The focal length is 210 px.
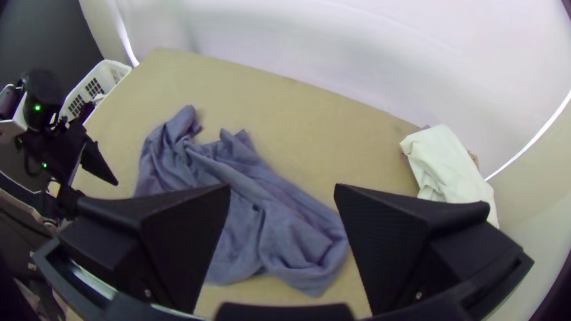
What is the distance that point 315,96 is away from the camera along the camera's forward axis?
0.502 metres

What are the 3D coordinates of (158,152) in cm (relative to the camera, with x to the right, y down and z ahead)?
(-27.9, 3.5, 38.4)

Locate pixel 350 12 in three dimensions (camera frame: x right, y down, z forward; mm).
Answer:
(152, -294, 405)

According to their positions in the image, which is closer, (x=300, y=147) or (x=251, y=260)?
(x=251, y=260)

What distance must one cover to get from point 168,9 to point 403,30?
78.6 cm

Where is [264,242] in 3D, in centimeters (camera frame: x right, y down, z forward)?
(-3.0, 14.8, 25.7)

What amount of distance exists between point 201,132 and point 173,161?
94 mm

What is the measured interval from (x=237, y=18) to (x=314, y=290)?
0.696 metres

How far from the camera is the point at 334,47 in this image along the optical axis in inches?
19.62

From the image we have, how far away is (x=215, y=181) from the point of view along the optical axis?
344 millimetres

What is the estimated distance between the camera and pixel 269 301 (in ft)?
0.827

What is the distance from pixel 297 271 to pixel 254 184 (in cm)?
15.1

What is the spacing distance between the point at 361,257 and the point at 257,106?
1.425 feet

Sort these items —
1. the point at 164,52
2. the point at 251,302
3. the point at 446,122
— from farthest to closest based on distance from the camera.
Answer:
1. the point at 164,52
2. the point at 446,122
3. the point at 251,302

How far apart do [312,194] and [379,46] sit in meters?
0.388

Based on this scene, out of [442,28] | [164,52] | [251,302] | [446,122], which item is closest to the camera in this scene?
[251,302]

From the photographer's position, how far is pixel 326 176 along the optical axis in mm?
383

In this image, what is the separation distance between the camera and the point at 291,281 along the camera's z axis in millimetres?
247

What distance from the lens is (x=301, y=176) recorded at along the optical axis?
38.3 cm

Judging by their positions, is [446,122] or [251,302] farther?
[446,122]

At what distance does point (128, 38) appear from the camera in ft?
2.493

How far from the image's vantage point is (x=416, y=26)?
351 mm

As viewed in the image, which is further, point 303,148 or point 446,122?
point 446,122
